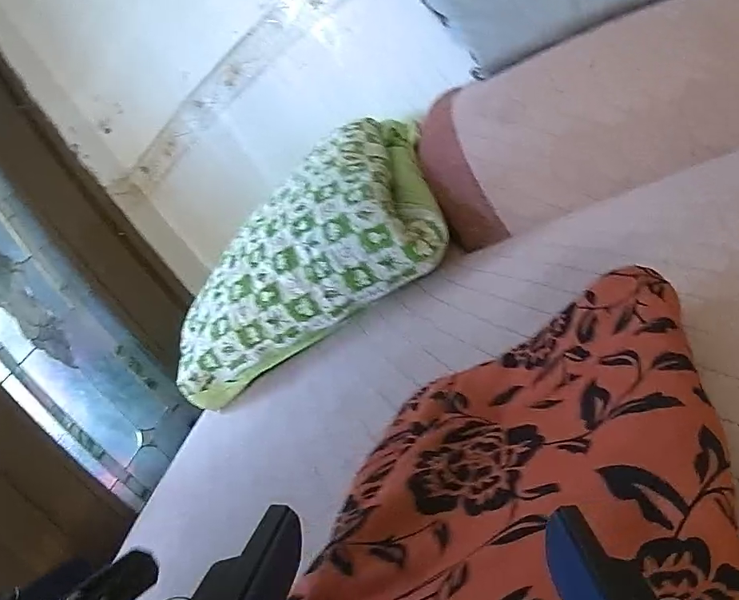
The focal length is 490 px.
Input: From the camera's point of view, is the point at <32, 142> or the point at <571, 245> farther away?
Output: the point at <32, 142>
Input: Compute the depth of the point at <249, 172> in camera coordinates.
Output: approx. 47.4 in
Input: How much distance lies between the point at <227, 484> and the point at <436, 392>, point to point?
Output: approx. 14.1 in
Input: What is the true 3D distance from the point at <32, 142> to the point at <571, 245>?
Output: approx. 55.4 in
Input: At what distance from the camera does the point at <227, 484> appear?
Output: approx. 22.8 in
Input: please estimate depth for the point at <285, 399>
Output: approx. 27.1 in
